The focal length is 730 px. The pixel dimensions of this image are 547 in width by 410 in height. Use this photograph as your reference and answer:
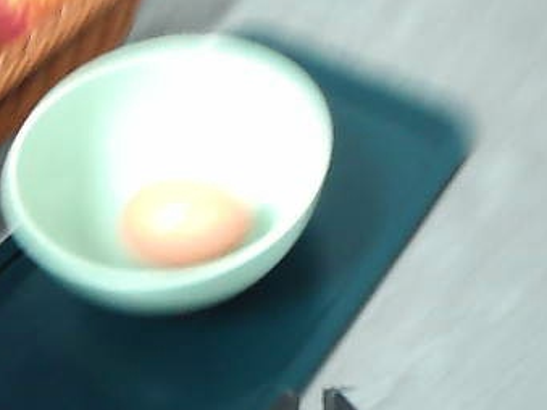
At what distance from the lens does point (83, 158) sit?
1.137ft

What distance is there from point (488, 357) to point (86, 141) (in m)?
0.207

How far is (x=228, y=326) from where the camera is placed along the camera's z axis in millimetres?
323

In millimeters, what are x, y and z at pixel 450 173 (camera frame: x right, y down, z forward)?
(90, -16, 367)

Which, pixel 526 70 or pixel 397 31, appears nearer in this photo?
pixel 526 70

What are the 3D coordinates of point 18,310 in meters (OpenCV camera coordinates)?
(-0.115, 0.048, 0.336)

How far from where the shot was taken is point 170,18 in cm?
46.6

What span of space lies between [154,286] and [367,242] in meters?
0.116

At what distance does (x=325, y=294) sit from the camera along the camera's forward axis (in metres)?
0.330

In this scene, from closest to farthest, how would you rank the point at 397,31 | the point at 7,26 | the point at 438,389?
the point at 438,389 → the point at 7,26 → the point at 397,31

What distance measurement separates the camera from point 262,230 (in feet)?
1.111

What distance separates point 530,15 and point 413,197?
167 millimetres

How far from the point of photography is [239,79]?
34.9 centimetres

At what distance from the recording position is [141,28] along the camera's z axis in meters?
0.461

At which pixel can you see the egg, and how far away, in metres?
(183,225), 0.312 metres

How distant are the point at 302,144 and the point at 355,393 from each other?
0.110m

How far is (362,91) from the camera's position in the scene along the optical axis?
1.346 ft

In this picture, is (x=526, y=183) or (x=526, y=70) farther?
(x=526, y=70)
